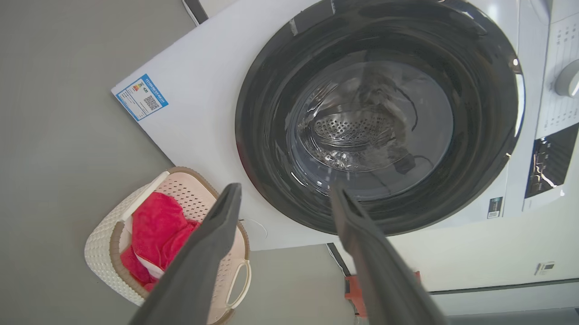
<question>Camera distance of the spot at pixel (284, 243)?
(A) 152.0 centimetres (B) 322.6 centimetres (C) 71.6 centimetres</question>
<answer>(C)</answer>
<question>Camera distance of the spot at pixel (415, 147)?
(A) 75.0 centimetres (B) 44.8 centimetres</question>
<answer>(B)</answer>
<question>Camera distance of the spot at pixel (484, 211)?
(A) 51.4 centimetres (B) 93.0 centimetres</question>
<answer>(A)</answer>
